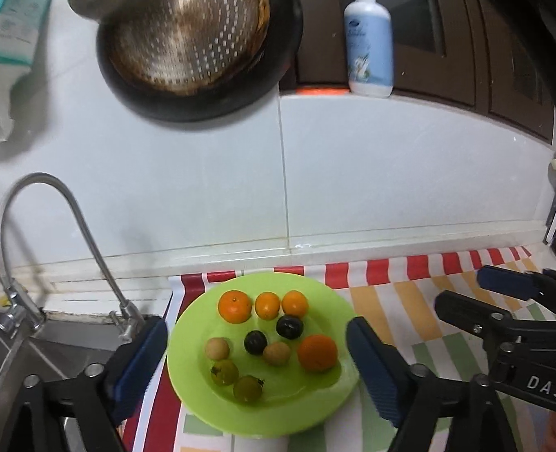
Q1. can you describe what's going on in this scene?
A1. a round plate of small fruit-like items in orange, dark and greenish colors sits on a striped cloth next to a metal sink with a curved faucet. a big dark pan hangs against the white wall above, and a blue and white bottle stands near some dark cabinets. black gripper parts poke in from the bottom and right edges.

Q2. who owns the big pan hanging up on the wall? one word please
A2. unknown

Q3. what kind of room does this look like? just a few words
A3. a kitchen, beside a sink

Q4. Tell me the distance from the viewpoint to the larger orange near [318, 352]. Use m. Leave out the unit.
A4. 0.213

